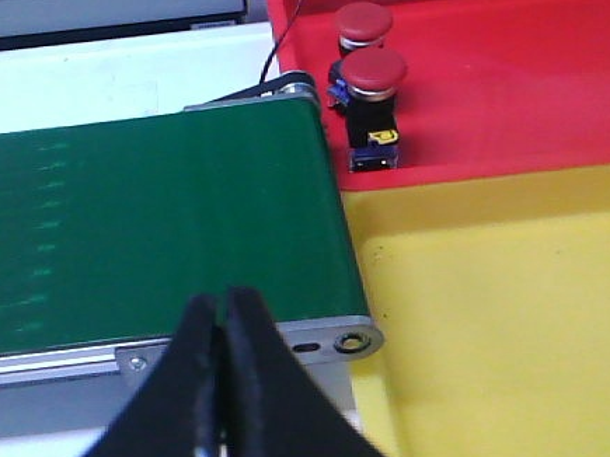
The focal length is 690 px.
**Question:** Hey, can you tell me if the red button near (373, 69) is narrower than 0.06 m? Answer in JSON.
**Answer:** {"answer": true}

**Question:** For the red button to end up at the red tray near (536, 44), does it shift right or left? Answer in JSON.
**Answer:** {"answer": "right"}

